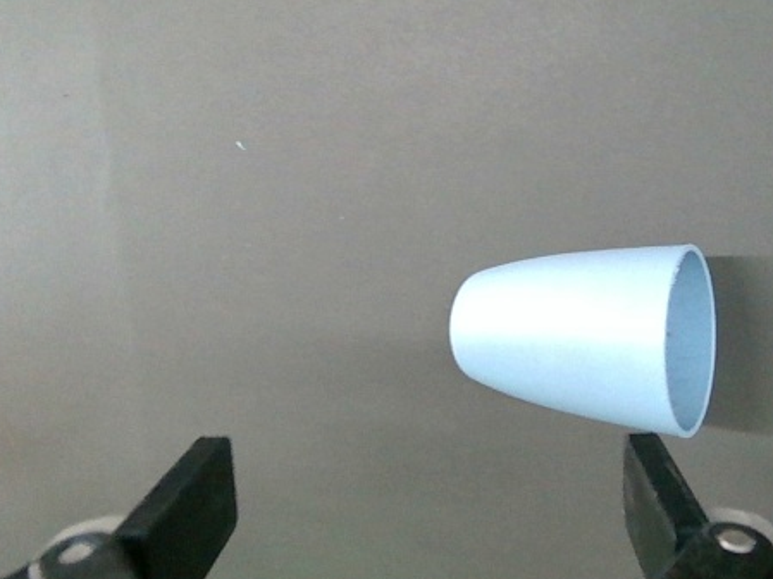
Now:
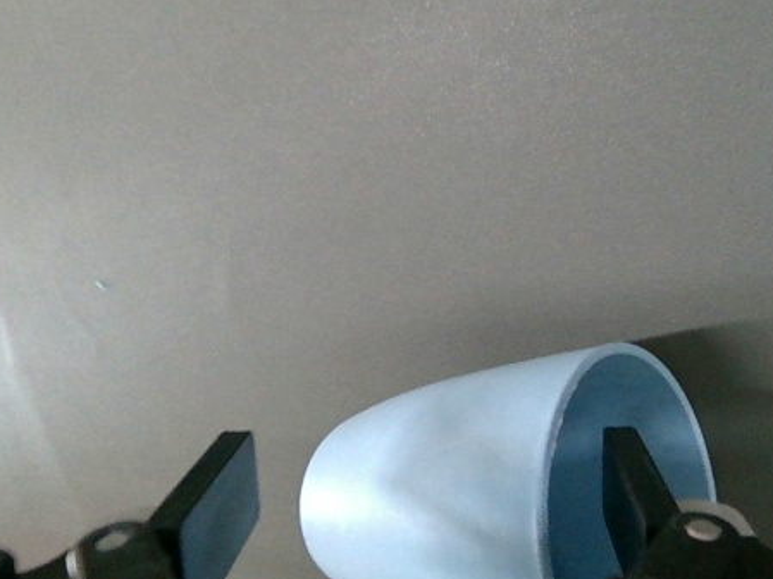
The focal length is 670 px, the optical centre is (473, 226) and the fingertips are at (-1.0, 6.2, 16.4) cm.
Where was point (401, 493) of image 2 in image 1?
[547, 326]
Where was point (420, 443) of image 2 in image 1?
[559, 293]
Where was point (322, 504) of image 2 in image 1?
[476, 326]
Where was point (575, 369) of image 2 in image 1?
[678, 257]
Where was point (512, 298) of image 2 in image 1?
[608, 211]
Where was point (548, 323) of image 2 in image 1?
[628, 227]
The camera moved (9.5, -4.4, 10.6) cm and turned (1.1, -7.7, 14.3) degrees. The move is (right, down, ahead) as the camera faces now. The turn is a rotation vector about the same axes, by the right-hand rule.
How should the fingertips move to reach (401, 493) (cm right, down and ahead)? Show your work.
In image 1: (547, 326)
Lens distortion: small
With the camera's turn undone = (547, 326) rotated by (-1.1, 7.7, -14.3) degrees = (664, 308)
Parallax in x = 664 - 401 = 263 px
Pixels from centre = 664 - 473 = 191 px
Depth = (focal length × move right - pixels from centre × move ahead) / parallax = (670 × 9.5 - 191 × 10.6) / 263 = (6365 - 2024.6) / 263 = 4340.4 / 263 = 16.5 cm
Right of the camera = (x - centre x) × depth / focal length = (401 - 473) × 16.5 / 670 = -1.8 cm
Down from the camera = (y - centre y) × depth / focal length = (493 - 226) × 16.5 / 670 = 6.6 cm
From the fingertips = (right, down, depth) - fingertips = (-1.8, 6.6, 16.5) - (-1.0, 6.2, 16.4) = (-0.8, 0.4, 0.1) cm
Is that point where the fingertips would close? yes
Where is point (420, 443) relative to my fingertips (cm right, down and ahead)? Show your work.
In image 1: (559, 293)
Lens distortion: small
With the camera's turn undone = (559, 293) rotated by (-1.1, 7.7, -14.3) degrees = (668, 273)
Parallax in x = 668 - 420 = 248 px
Pixels from centre = 668 - 473 = 195 px
Depth = (focal length × move right - pixels from centre × move ahead) / parallax = (670 × 9.5 - 195 × 10.6) / 248 = (6365 - 2067) / 248 = 4298 / 248 = 17.3 cm
Right of the camera = (x - centre x) × depth / focal length = (420 - 473) × 17.3 / 670 = -1.4 cm
Down from the camera = (y - centre y) × depth / focal length = (443 - 226) × 17.3 / 670 = 5.6 cm
From the fingertips = (right, down, depth) - fingertips = (-1.4, 5.6, 17.3) - (-1.0, 6.2, 16.4) = (-0.4, -0.6, 0.9) cm
Is that point where the fingertips would close? maybe
